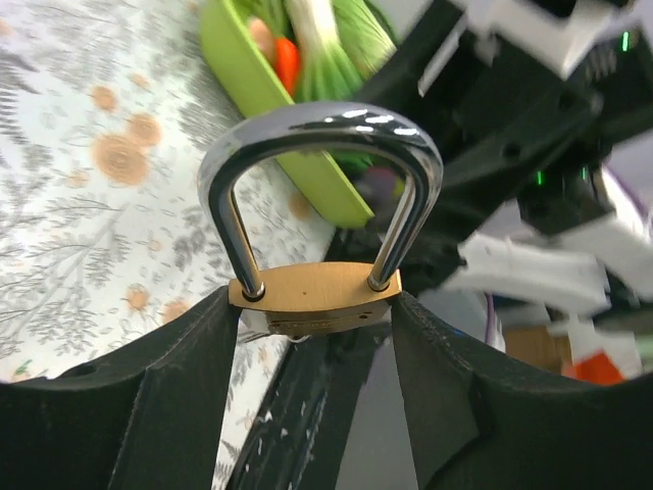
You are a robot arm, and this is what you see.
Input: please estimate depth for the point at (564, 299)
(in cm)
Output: I'd estimate 47.0 cm.
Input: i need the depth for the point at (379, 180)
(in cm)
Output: 51.6 cm from the camera.
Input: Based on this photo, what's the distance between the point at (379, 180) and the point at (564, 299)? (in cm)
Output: That's roughly 26.4 cm.
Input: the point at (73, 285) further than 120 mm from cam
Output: yep
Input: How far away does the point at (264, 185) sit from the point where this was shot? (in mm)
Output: 463 mm from the camera.
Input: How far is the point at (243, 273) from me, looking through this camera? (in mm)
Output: Roughly 114 mm.
